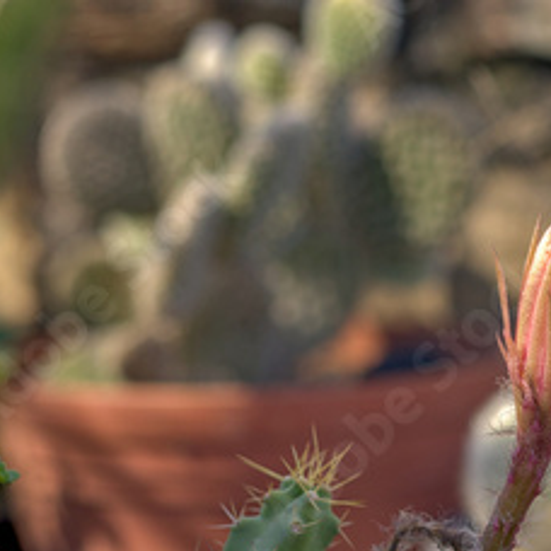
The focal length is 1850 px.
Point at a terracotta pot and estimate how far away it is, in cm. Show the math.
Pixel: (187, 467)
Edges: (13, 501), (467, 424)
Apparent size = sqrt((467 - 13)^2 + (501 - 424)^2) = 460 px
Physical size: about 20.5 cm
Distance from the camera = focal length * physical size / apparent size = 1850 * 20.5 / 460 = 82.4 cm
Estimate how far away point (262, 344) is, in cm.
86.8
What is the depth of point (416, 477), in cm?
84.2
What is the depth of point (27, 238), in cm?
104.1
